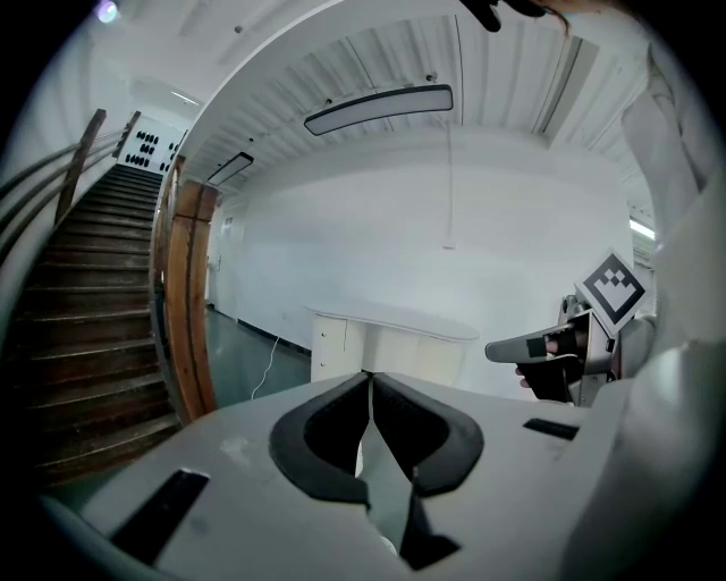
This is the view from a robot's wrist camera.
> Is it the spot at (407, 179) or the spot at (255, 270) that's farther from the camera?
The spot at (255, 270)
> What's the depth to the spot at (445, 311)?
4.2 feet
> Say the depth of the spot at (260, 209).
7.2 feet
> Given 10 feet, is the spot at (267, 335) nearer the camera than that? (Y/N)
Y
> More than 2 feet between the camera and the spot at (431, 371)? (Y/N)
Y
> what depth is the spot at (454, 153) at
3.9 feet
